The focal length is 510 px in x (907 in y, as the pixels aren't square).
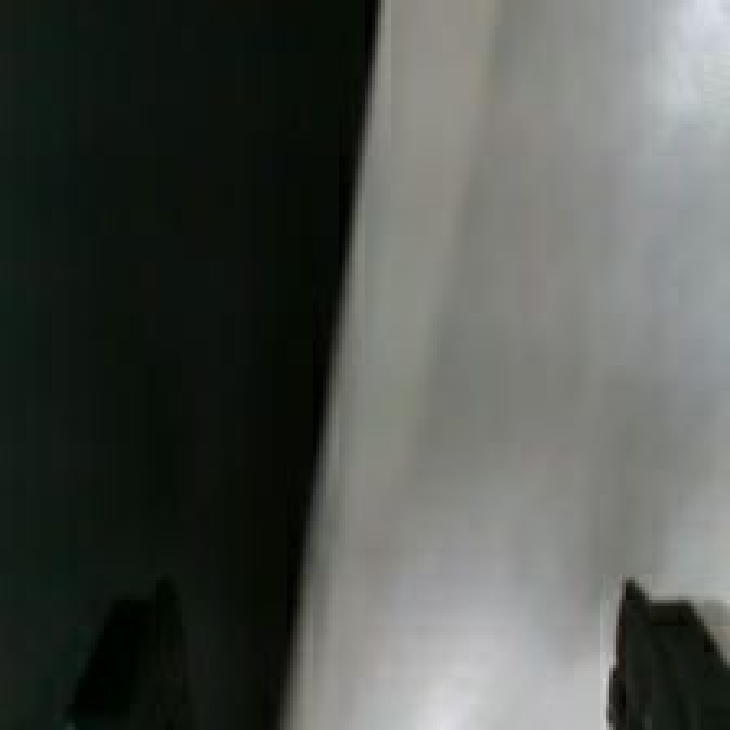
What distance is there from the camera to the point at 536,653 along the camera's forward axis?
0.11 meters

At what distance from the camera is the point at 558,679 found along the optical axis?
0.11 m
